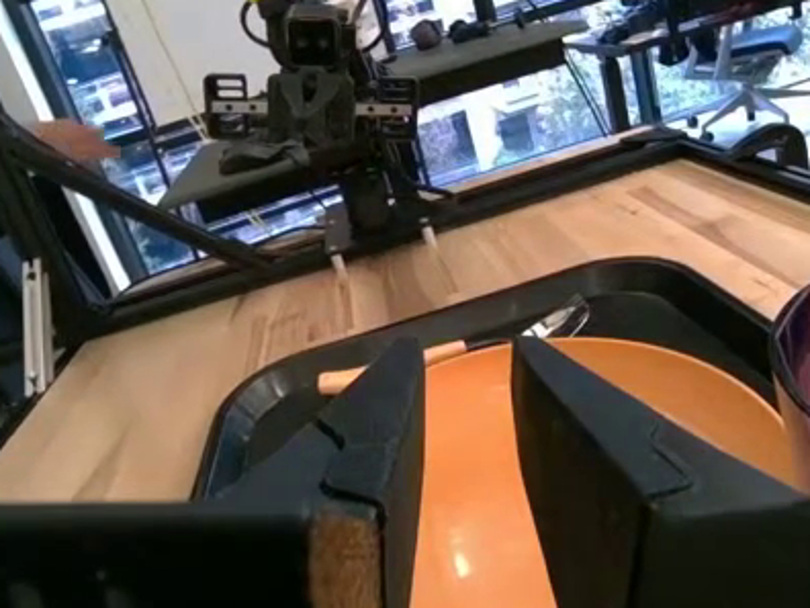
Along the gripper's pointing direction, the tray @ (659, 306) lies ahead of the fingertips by 342 millimeters.
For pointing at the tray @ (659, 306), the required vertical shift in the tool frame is down.
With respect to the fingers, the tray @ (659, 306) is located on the right.
